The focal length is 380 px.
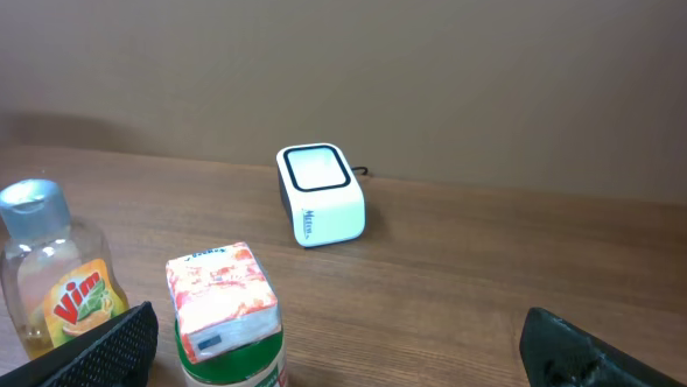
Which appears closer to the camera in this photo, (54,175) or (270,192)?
(270,192)

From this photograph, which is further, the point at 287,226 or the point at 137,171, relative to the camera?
the point at 137,171

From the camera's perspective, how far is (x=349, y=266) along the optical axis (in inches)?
16.59

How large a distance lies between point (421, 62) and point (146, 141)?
524 mm

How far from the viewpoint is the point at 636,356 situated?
12.47 inches

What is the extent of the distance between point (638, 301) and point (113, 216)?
0.627 m

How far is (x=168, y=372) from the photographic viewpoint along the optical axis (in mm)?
295

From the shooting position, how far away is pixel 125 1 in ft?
1.955

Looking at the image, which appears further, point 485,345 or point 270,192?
point 270,192

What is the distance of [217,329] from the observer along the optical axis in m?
0.201

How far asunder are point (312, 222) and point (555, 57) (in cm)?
39.3

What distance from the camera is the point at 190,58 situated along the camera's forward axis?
61.7 centimetres

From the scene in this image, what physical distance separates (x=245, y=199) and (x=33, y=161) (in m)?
0.454

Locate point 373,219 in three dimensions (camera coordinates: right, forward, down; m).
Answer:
(0.041, 0.512, 0.035)

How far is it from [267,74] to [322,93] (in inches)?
3.71

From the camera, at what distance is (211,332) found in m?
0.200

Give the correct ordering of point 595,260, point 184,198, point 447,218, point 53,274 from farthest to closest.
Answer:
point 184,198
point 447,218
point 595,260
point 53,274

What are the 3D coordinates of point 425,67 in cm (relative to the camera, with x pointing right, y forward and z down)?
(11.8, 54.6, -18.4)

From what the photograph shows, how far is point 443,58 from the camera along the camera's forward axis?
1.755ft

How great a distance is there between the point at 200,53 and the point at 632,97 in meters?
0.640

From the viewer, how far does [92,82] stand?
0.676 meters

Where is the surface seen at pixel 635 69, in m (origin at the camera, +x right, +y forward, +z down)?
(0.382, 0.491, -0.163)

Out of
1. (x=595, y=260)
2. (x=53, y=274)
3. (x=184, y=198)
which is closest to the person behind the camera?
(x=53, y=274)
